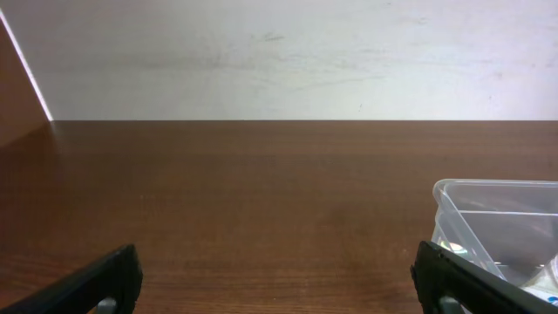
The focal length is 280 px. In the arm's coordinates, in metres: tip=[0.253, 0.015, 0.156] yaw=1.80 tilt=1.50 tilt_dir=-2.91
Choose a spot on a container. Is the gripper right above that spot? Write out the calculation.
Container: at (497, 215)
Where the gripper would land: below the image
Gap right in the image ~ 0.198 m
Gap up in the image ~ 0.129 m
Image right, in the arm's axes = (cos(yaw), sin(yaw)) = (cos(1.80), sin(1.80)) = (-0.227, 0.974)
Image up, in the arm's axes = (-sin(yaw), cos(yaw)) = (-0.974, -0.227)
Move = gap right * image right + gap up * image up = 0.198 * (-0.227, 0.974) + 0.129 * (-0.974, -0.227) = (-0.171, 0.164) m
Goal = tip + move = (0.253, 0.015) + (-0.171, 0.164) = (0.082, 0.179) m
Distance to move = sqrt((-0.171)**2 + 0.164**2) = 0.237 m
Lined up (within 0.02 m)? 0.237 >= 0.02, so no
